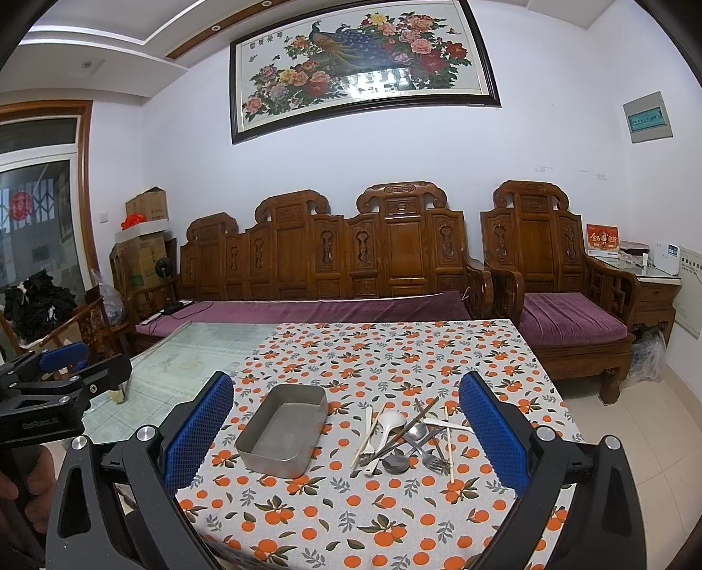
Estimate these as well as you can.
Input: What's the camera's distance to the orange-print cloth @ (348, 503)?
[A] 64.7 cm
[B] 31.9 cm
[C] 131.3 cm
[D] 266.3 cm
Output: B
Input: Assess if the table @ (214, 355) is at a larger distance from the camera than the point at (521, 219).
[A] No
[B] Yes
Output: A
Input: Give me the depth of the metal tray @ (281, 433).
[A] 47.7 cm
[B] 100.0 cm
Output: A
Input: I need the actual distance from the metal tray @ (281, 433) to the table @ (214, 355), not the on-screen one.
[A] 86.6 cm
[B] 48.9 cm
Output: B
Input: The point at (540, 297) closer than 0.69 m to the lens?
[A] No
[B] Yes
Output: A
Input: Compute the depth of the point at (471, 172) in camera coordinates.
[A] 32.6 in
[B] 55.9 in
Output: B
